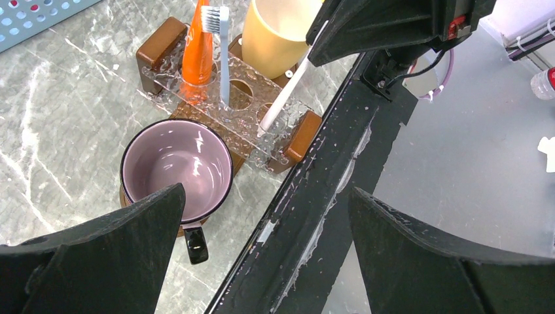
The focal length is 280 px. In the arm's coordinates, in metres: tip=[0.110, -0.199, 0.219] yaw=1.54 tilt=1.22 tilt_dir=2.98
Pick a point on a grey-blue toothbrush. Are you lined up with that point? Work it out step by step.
Grey-blue toothbrush: pixel (214, 14)
Going straight down, the gripper lands at: (212, 223)
Offset right in the picture ≈ -0.035 m
Offset up in the picture ≈ 0.107 m
Picture right, in the arm's axes = (cos(yaw), sin(yaw)) = (cos(1.54), sin(1.54)) = (0.031, 1.000)
Picture up, in the arm's axes = (-sin(yaw), cos(yaw)) = (-1.000, 0.031)
Move = offset right × picture right + offset up × picture up = -0.035 × (0.031, 1.000) + 0.107 × (-1.000, 0.031) = (-0.108, -0.032) m
New position = tip + move = (0.110, -0.199) + (-0.108, -0.032) = (0.002, -0.231) m
Distance to move = √((-0.108)² + (-0.032)²) = 0.113 m
Lined up (within 0.02 m)? 0.113 ≥ 0.02, so no
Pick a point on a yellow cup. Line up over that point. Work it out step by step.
Yellow cup: pixel (278, 21)
Going straight down, the gripper lands at: (212, 223)
Offset right in the picture ≈ 0.041 m
Offset up in the picture ≈ 0.217 m
Picture right, in the arm's axes = (cos(yaw), sin(yaw)) = (cos(1.54), sin(1.54)) = (0.031, 1.000)
Picture up, in the arm's axes = (-sin(yaw), cos(yaw)) = (-1.000, 0.031)
Move = offset right × picture right + offset up × picture up = 0.041 × (0.031, 1.000) + 0.217 × (-1.000, 0.031) = (-0.216, 0.048) m
New position = tip + move = (0.110, -0.199) + (-0.216, 0.048) = (-0.106, -0.151) m
Distance to move = √((-0.216)² + 0.048²) = 0.221 m
Lined up before moving (within 0.02 m)? 0.221 ≥ 0.02, so no
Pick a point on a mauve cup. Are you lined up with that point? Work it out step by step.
Mauve cup: pixel (176, 153)
Going straight down, the gripper lands at: (212, 223)
Offset right in the picture ≈ -0.050 m
Offset up in the picture ≈ 0.065 m
Picture right, in the arm's axes = (cos(yaw), sin(yaw)) = (cos(1.54), sin(1.54)) = (0.031, 1.000)
Picture up, in the arm's axes = (-sin(yaw), cos(yaw)) = (-1.000, 0.031)
Move = offset right × picture right + offset up × picture up = -0.050 × (0.031, 1.000) + 0.065 × (-1.000, 0.031) = (-0.067, -0.048) m
New position = tip + move = (0.110, -0.199) + (-0.067, -0.048) = (0.043, -0.247) m
Distance to move = √((-0.067)² + (-0.048)²) = 0.082 m
Lined up (within 0.02 m)? 0.082 ≥ 0.02, so no
